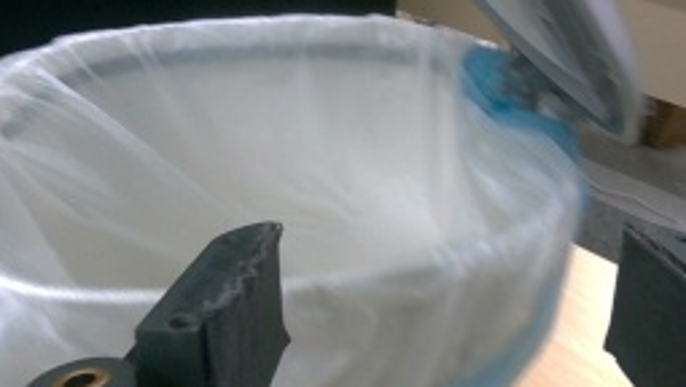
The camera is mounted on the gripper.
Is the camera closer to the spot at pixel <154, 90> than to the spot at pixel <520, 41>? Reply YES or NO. NO
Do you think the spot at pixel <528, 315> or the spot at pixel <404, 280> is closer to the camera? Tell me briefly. The spot at pixel <404, 280>, it seems.
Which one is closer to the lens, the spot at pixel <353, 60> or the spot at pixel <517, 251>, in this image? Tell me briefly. Closer: the spot at pixel <517, 251>
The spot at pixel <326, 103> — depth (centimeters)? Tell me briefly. It's 30.6 cm away.
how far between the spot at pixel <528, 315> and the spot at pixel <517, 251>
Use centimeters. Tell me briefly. They're about 2.8 cm apart.
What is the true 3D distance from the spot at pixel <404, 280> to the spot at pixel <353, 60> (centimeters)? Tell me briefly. About 17.2 cm apart.
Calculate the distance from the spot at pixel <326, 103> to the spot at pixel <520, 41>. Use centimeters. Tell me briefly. It comes to 11.5 cm.
